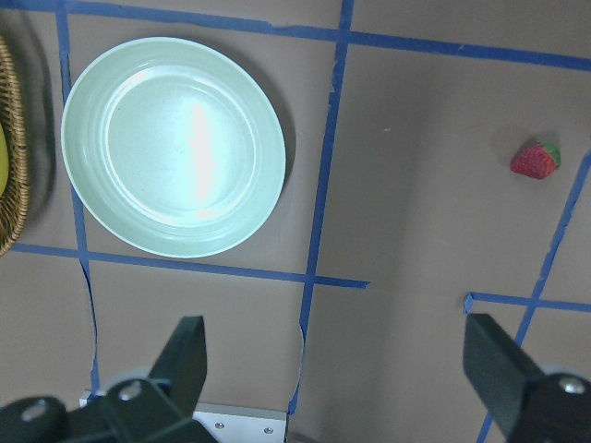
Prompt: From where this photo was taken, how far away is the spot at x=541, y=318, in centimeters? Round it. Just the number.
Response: 46

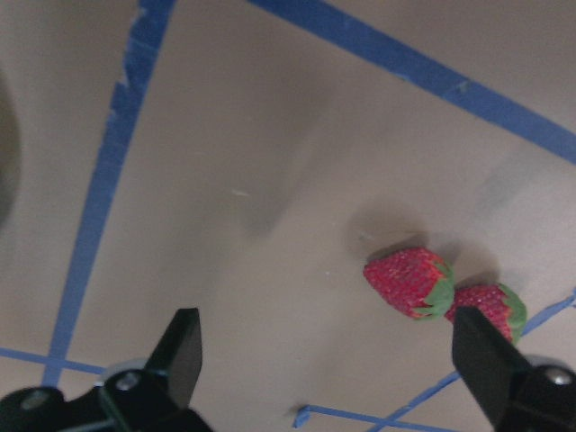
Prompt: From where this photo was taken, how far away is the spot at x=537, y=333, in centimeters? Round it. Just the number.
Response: 25

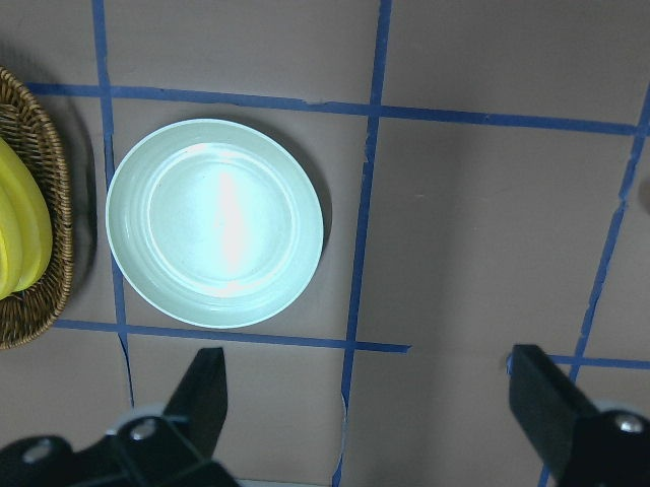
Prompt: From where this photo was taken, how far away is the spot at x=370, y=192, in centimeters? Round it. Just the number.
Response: 44

